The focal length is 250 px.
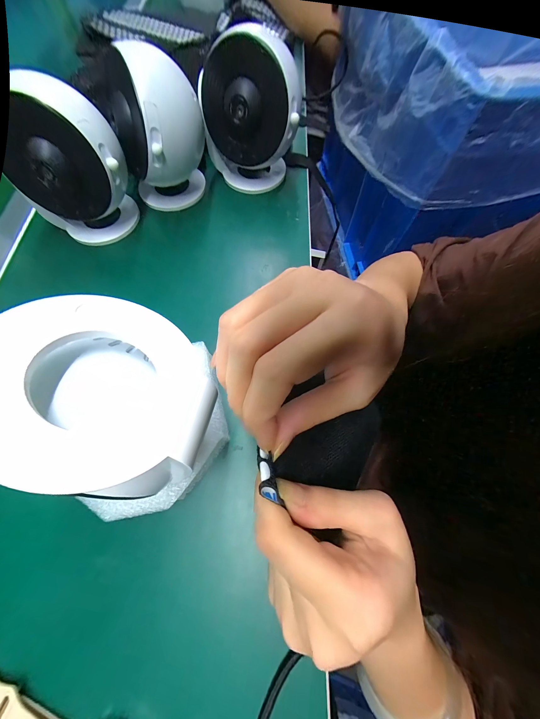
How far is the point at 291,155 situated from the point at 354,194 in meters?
0.163

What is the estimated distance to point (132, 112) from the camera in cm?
23.4

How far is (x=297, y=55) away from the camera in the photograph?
1.524 feet

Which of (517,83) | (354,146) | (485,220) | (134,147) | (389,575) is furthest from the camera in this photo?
(354,146)

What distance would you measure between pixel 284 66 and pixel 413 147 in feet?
0.495

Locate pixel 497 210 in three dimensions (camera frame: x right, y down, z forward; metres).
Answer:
(0.251, -0.164, 0.274)

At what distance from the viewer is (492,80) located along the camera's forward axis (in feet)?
0.641

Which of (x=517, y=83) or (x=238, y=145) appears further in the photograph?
(x=238, y=145)

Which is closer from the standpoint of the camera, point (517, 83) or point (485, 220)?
point (517, 83)

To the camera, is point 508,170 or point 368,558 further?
point 508,170

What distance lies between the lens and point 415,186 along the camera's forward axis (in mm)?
280

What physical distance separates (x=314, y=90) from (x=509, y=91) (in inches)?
17.85

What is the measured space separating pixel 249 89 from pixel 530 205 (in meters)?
0.314

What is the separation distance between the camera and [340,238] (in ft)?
1.664

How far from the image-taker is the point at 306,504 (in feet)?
0.341

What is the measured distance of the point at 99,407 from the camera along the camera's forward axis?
107mm

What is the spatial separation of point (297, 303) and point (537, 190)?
335mm

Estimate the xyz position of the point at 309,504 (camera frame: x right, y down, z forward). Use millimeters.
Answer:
(17, 61, 104)

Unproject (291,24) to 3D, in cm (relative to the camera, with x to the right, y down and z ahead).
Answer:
(3.7, -57.7, 42.8)

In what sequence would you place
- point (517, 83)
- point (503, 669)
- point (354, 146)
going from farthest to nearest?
point (354, 146) > point (517, 83) > point (503, 669)

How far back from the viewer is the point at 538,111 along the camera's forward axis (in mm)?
202

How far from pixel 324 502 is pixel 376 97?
1.491 feet

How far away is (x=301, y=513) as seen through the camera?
0.101 meters
